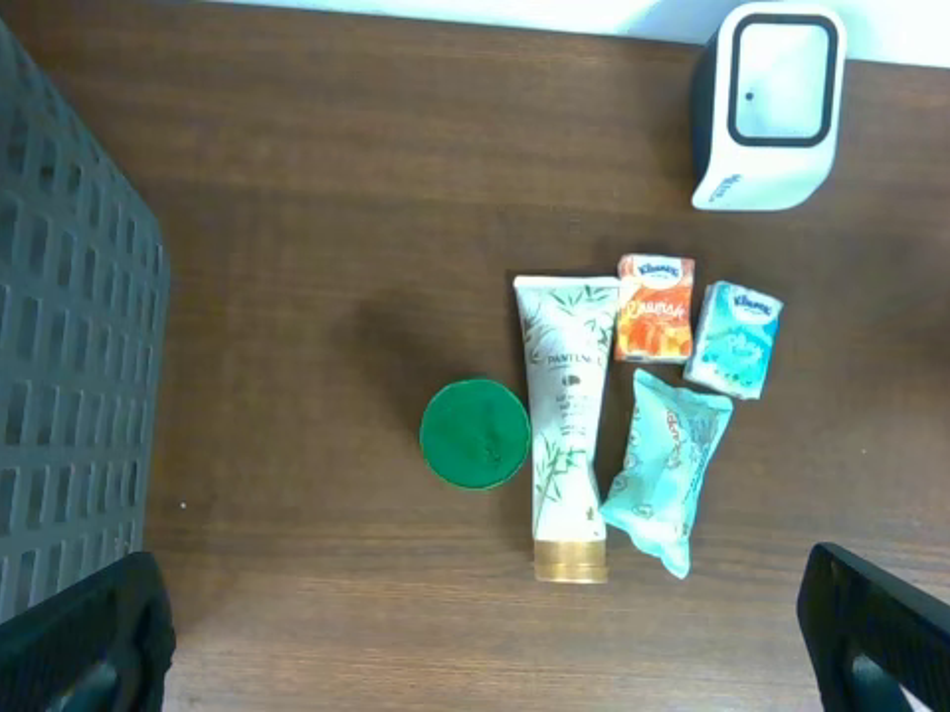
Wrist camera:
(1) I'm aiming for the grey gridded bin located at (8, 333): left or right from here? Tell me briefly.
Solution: Left, no doubt.
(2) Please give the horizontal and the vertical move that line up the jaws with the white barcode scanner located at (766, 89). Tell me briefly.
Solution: Shift it 18.8 cm to the right and 4.4 cm up.
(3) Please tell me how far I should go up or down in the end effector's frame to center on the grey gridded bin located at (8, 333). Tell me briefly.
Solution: It's 3.6 cm down.
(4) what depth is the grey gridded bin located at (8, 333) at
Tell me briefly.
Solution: It's 26.6 cm away.
